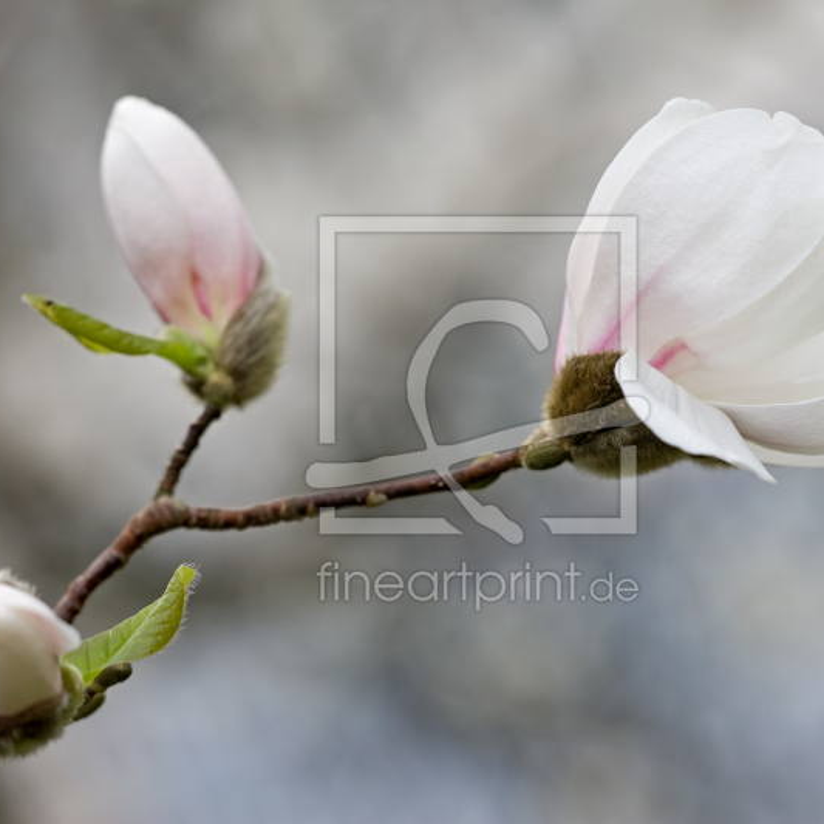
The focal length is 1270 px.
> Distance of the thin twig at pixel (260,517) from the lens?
21.3 centimetres
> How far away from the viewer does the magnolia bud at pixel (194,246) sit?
22.9 centimetres
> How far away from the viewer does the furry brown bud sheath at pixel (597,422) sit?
20.3 centimetres
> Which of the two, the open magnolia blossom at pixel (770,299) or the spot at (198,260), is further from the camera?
the spot at (198,260)
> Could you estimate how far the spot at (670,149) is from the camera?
19.4 centimetres
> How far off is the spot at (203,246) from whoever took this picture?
22.9 centimetres
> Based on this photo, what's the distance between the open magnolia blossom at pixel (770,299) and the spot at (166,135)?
10.9 centimetres
